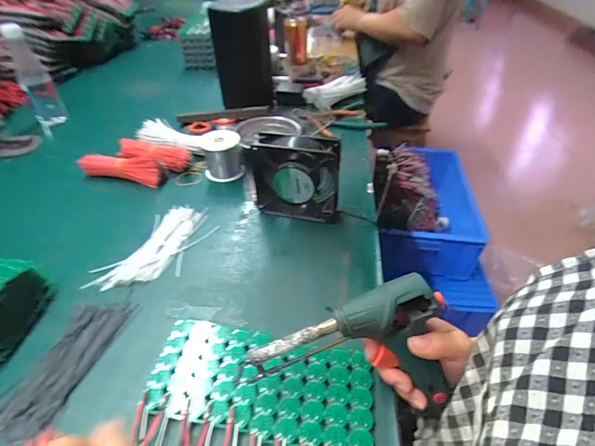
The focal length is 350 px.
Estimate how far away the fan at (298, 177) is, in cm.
50.7
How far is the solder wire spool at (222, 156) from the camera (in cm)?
61.6
